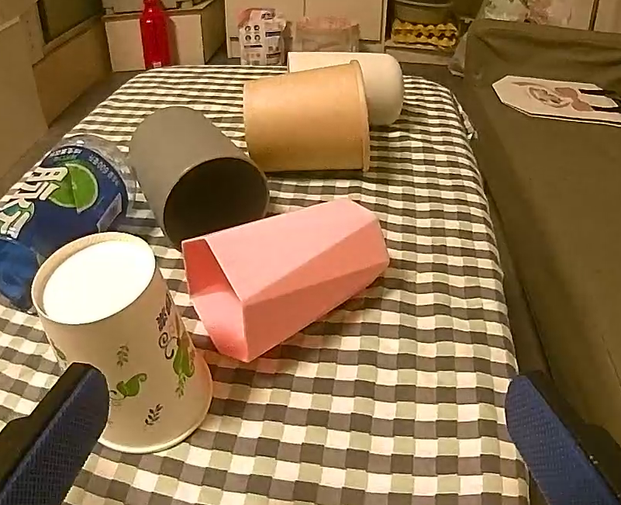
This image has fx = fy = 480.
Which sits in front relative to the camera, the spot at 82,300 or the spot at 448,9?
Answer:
spot at 82,300
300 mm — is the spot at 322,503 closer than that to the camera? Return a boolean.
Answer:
True
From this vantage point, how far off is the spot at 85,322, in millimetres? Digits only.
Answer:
154
